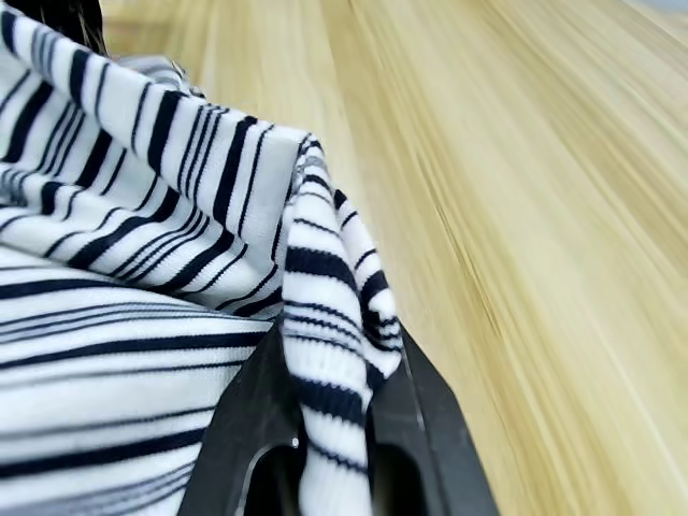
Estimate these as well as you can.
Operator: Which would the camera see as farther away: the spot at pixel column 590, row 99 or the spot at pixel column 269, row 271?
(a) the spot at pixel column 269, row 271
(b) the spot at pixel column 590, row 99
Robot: b
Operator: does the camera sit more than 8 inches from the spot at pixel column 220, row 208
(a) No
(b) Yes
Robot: a
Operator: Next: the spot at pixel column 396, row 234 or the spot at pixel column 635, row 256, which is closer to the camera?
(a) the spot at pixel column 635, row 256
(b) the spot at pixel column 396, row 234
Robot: b
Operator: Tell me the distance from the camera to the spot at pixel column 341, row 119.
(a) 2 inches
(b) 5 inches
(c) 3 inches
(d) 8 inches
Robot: d
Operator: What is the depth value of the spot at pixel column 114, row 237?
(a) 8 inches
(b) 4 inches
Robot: b
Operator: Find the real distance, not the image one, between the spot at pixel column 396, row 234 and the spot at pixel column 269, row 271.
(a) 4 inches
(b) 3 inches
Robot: b
